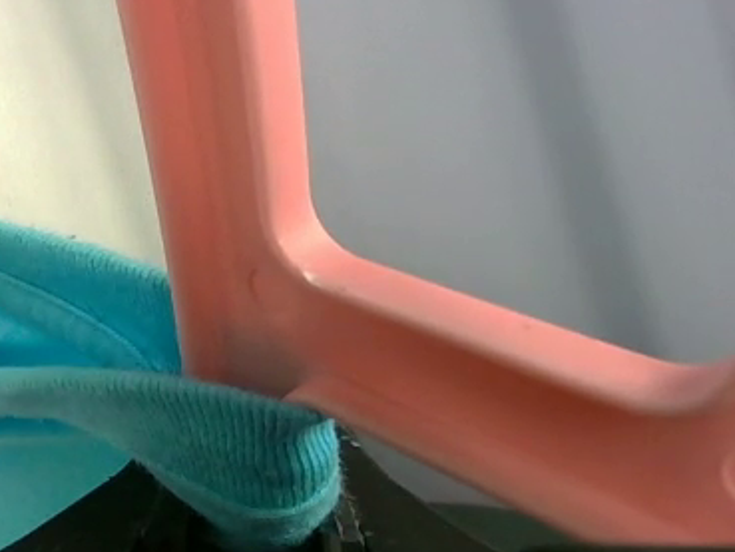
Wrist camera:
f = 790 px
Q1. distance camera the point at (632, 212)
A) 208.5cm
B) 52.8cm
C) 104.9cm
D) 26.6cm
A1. B)

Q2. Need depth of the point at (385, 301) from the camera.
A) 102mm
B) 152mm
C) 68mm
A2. C)

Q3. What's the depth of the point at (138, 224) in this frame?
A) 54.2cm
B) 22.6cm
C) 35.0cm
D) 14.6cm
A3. A)

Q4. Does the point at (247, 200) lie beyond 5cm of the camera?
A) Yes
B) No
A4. A)

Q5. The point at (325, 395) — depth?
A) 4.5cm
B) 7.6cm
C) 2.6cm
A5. B)

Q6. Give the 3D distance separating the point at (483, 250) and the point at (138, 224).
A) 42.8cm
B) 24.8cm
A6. B)

